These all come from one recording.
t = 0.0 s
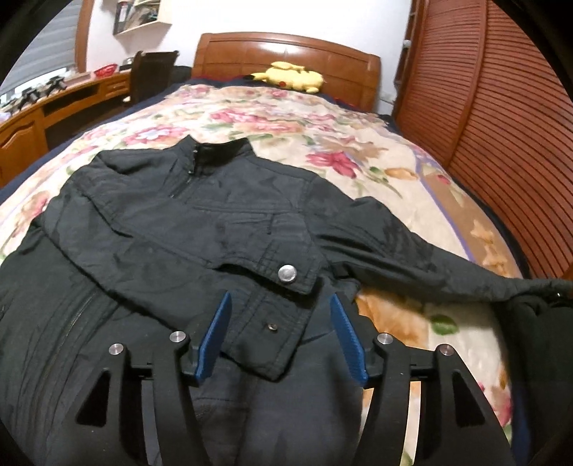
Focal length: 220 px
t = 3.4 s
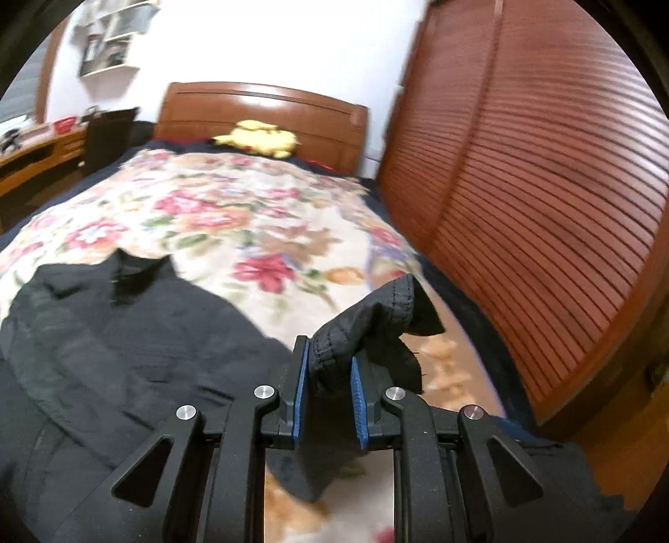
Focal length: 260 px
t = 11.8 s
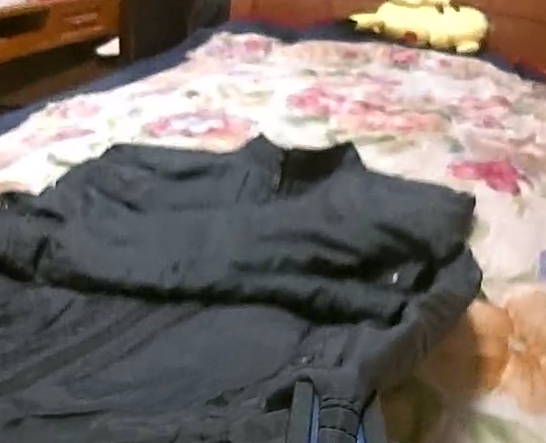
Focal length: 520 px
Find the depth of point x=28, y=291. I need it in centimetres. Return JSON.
{"estimate_cm": 40.5}
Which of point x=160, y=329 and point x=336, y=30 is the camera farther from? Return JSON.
{"estimate": "point x=336, y=30"}
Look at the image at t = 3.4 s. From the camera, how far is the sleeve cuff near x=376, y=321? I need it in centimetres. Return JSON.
{"estimate_cm": 11.7}
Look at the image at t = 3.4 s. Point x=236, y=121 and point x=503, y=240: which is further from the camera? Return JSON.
{"estimate": "point x=236, y=121"}
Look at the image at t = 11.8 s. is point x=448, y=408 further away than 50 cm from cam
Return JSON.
{"estimate": false}
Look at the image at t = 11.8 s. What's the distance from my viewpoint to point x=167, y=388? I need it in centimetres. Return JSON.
{"estimate_cm": 32.2}
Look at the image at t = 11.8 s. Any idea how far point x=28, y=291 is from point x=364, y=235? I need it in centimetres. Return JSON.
{"estimate_cm": 29.7}
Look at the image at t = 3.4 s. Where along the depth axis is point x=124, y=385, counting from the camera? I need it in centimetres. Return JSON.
{"estimate_cm": 24.3}
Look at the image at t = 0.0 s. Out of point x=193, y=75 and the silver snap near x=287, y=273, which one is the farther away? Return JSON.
{"estimate": "point x=193, y=75"}
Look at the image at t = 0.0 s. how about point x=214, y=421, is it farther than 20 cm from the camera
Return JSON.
{"estimate": false}
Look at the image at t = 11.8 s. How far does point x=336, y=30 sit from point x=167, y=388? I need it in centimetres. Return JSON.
{"estimate_cm": 162.9}
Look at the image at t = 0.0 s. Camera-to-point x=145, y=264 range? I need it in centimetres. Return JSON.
{"estimate_cm": 20.1}
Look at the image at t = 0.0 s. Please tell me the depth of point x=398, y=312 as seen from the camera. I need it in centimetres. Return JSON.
{"estimate_cm": 21.6}
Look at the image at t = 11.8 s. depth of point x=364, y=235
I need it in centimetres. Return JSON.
{"estimate_cm": 44.7}
